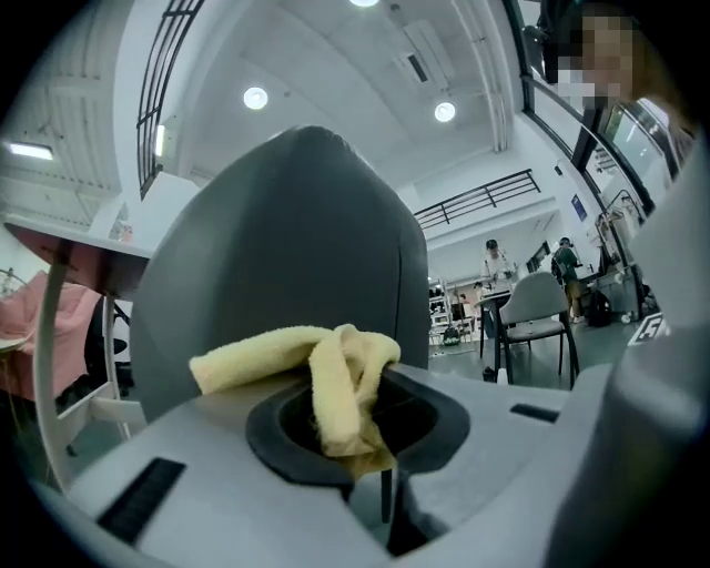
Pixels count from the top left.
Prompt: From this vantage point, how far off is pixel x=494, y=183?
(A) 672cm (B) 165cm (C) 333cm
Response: (C)

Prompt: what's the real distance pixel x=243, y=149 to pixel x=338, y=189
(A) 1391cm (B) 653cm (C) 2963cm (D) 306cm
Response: (B)

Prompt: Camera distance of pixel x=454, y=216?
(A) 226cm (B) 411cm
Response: (B)

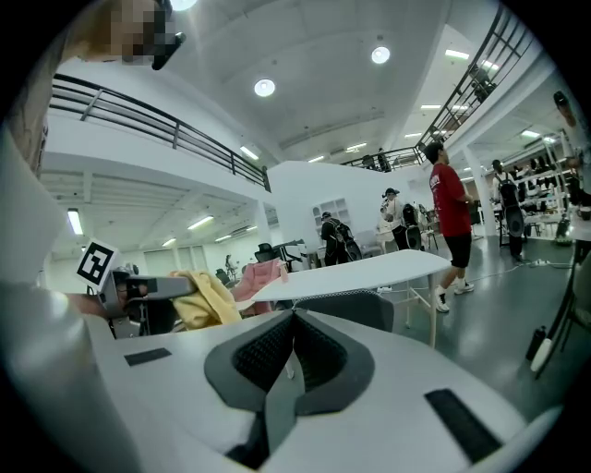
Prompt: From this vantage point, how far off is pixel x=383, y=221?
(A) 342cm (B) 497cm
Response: (A)

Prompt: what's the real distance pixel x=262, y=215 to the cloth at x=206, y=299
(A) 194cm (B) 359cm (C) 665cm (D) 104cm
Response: (B)

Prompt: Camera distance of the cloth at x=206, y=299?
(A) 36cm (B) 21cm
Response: (B)

